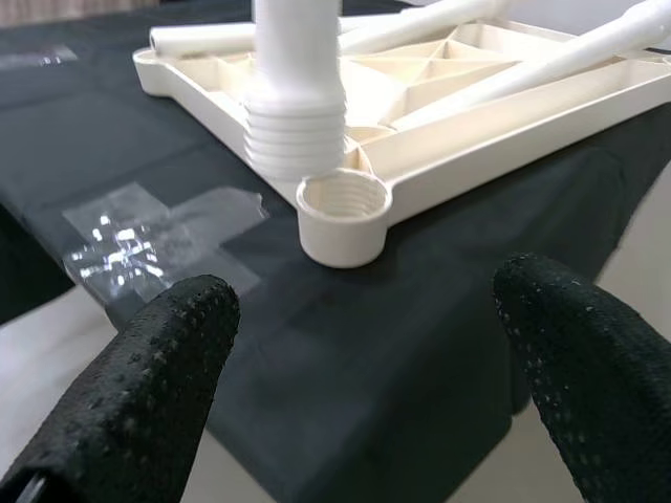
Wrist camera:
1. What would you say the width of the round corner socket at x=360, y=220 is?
My estimate is 49 millimetres.
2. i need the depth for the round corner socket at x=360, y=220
228 millimetres or so.
